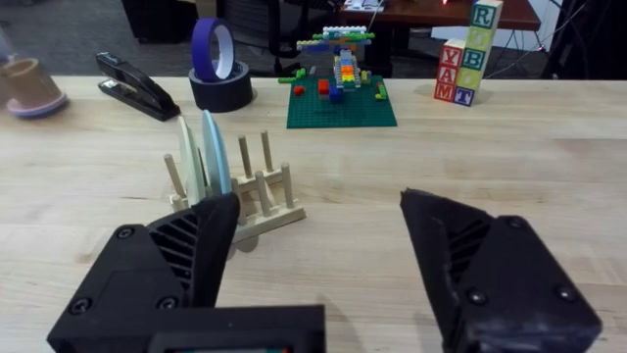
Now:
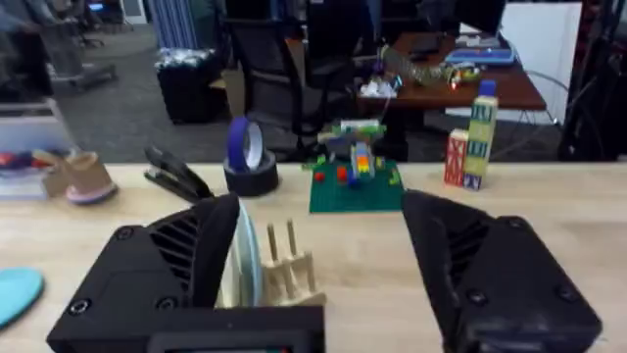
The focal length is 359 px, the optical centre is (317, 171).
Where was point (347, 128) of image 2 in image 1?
[330, 35]
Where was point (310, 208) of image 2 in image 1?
[287, 123]
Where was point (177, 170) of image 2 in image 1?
[135, 79]
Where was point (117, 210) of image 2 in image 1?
[68, 124]
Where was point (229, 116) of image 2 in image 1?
hidden
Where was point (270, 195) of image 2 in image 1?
[243, 109]
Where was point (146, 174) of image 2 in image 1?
[101, 86]
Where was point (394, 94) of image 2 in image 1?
[380, 9]
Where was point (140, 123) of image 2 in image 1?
[102, 41]
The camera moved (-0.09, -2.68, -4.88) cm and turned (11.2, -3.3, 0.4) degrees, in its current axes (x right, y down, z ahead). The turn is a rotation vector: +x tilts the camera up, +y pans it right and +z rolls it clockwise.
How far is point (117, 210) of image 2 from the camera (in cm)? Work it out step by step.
In image 1: (68, 124)
Lens distortion: small
Without the rotation = (68, 124) rotated by (-11.2, 3.3, -0.4) degrees = (99, 197)
Parallax in x = 99 - 117 = -18 px
Pixels from centre = 99 - 317 = -218 px
Depth = (focal length · move right - pixels from centre · move ahead) / parallax = (359 · (-0.09) - (-218) · (-4.88)) / (-18) = (-32.31 - 1063.84) / (-18) = -1096.15 / (-18) = 60.9 cm
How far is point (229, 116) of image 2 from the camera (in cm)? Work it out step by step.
In image 1: hidden, so can't triangulate
Depth by eye ≈ 355.6 cm
